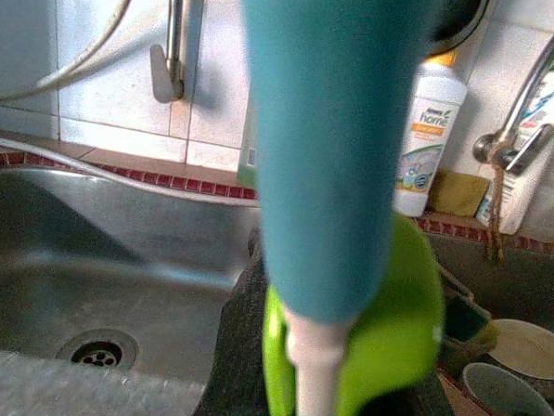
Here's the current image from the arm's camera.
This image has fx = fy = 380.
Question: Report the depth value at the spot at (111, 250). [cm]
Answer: 50.8 centimetres from the camera.

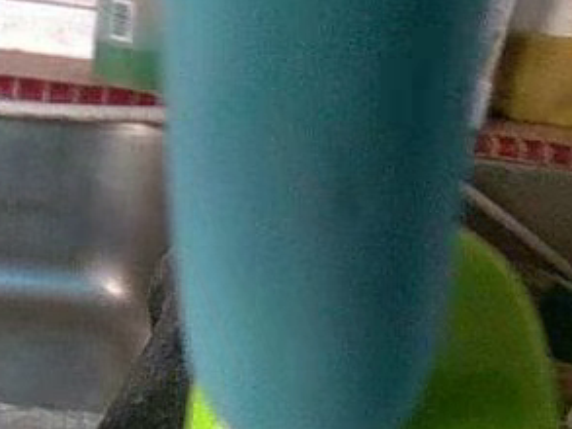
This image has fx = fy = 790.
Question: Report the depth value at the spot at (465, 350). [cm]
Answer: 6.3 centimetres from the camera.

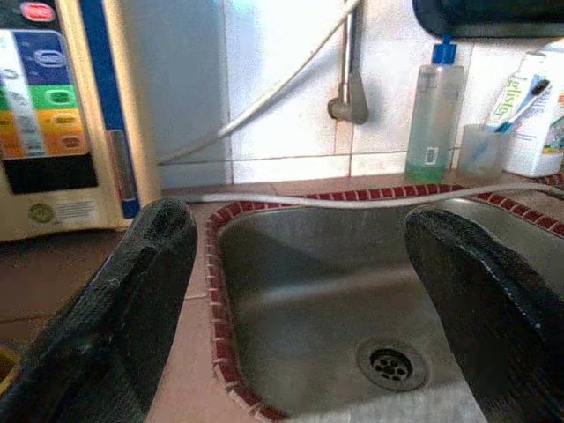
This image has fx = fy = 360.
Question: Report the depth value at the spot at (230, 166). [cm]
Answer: 51.8 centimetres from the camera.

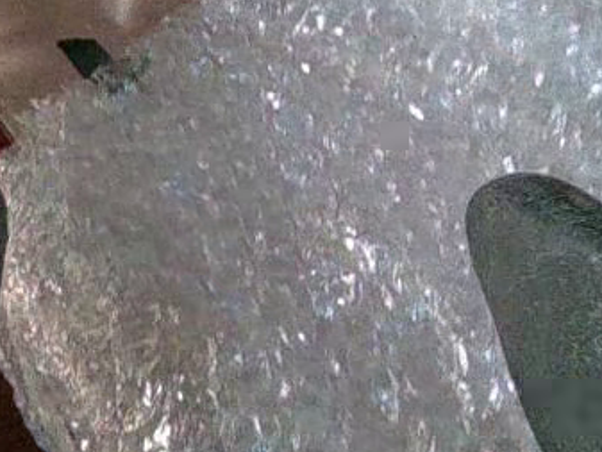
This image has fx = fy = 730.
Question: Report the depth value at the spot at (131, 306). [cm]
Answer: 15.5 centimetres from the camera.

